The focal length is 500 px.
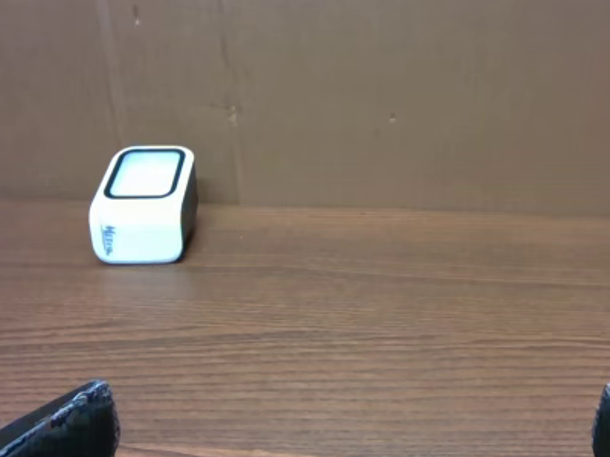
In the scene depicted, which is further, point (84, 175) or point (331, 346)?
point (84, 175)

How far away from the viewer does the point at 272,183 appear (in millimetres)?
644

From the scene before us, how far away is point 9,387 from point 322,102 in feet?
1.355

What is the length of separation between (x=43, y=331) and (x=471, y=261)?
40.1 cm

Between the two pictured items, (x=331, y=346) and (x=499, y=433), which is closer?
(x=499, y=433)

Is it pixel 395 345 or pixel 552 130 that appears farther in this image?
pixel 552 130

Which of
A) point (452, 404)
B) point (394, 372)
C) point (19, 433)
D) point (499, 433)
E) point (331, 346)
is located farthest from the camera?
point (331, 346)

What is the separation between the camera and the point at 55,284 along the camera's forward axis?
49.6 cm

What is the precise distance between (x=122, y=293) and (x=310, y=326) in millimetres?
183

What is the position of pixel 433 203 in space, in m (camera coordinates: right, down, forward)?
(0.166, -0.032, 0.624)

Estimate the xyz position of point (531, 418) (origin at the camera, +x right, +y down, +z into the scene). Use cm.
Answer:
(15.1, 12.7, 31.5)

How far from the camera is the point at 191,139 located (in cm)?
63.4

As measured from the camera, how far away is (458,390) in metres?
0.342

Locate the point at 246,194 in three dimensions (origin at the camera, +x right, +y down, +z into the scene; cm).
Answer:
(-7.4, -4.5, 65.6)

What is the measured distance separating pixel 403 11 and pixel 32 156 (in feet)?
1.651

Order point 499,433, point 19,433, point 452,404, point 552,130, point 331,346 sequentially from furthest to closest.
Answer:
1. point 552,130
2. point 331,346
3. point 452,404
4. point 499,433
5. point 19,433

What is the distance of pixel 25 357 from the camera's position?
1.306ft

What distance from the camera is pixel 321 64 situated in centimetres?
57.1

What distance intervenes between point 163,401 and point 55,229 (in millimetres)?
344

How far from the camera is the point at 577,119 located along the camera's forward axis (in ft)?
1.812

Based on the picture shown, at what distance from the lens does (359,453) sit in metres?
0.301

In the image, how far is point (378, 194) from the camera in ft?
2.063

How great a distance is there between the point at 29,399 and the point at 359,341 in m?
0.236
